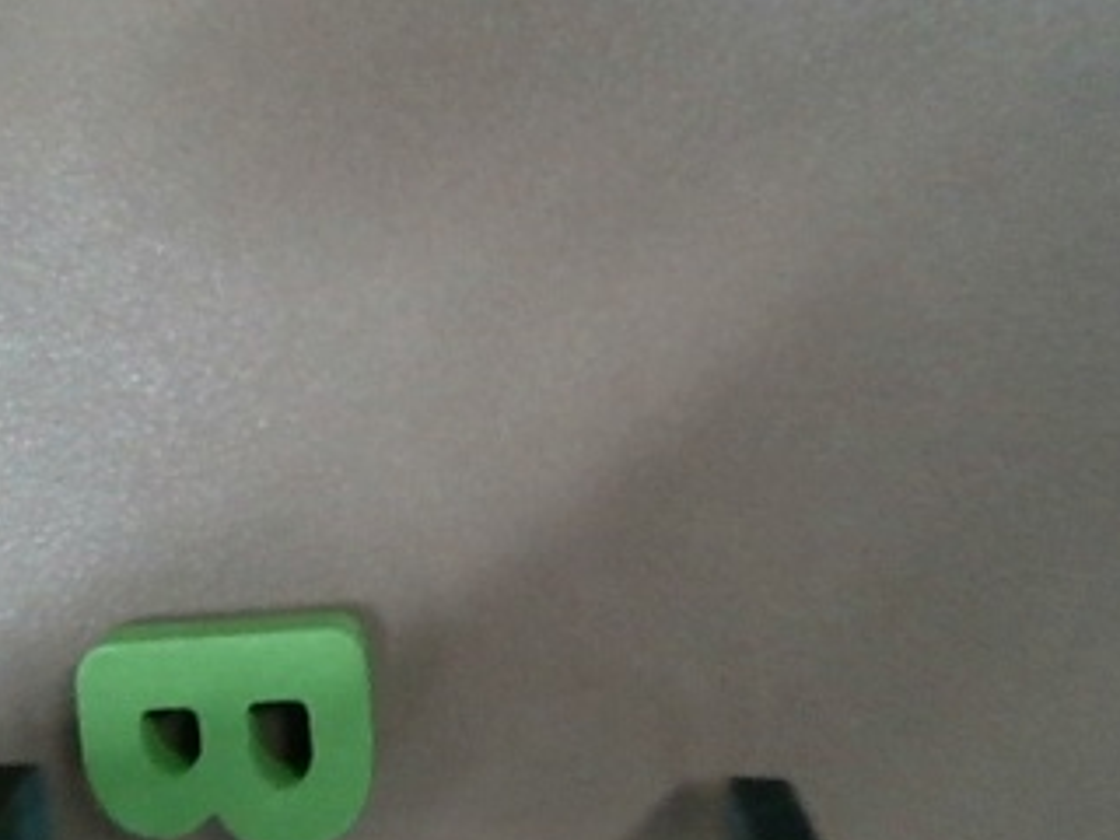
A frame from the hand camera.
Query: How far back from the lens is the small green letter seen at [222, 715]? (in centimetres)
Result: 15
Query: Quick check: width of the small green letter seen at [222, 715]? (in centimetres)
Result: 3
